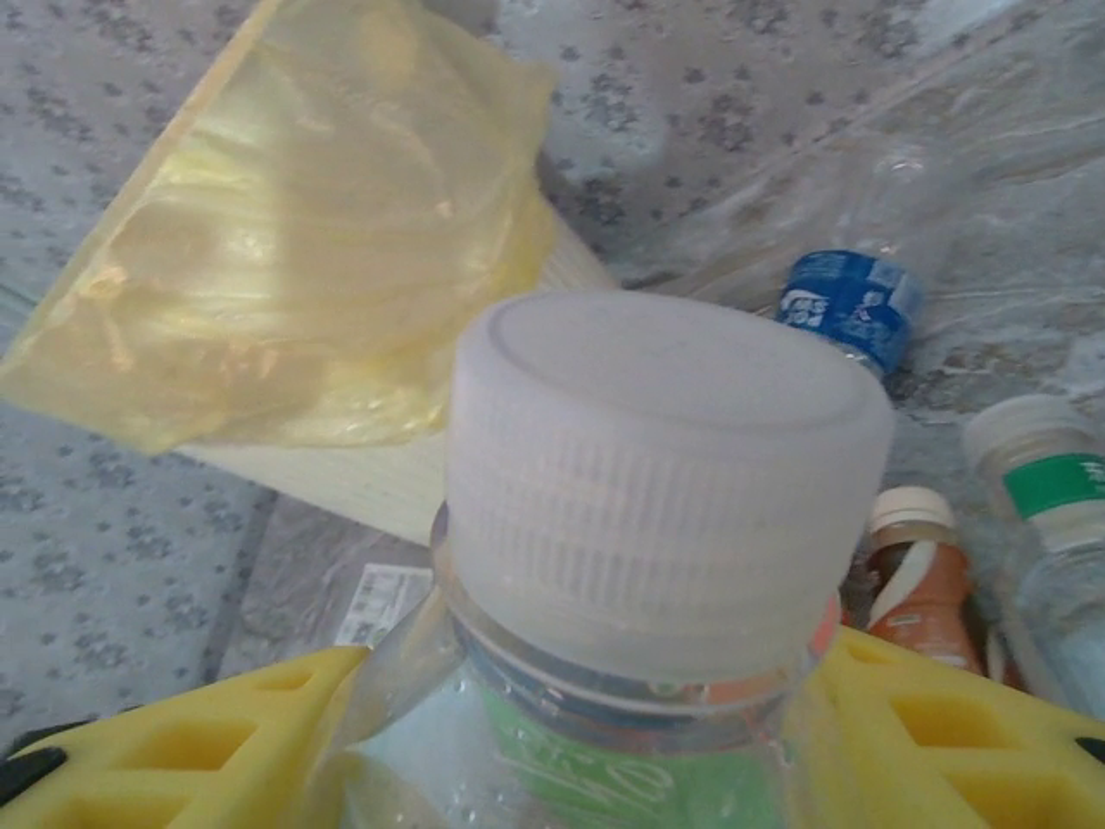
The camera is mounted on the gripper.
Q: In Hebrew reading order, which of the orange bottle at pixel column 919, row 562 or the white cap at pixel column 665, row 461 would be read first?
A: The orange bottle
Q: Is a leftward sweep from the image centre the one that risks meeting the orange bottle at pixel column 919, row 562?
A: No
